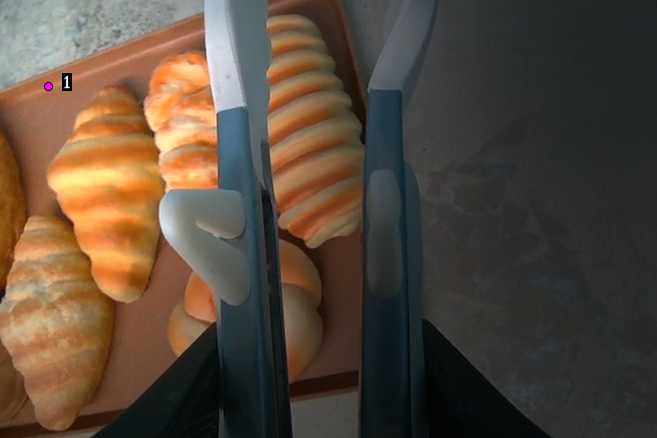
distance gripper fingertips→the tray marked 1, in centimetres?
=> roughly 37.0 cm
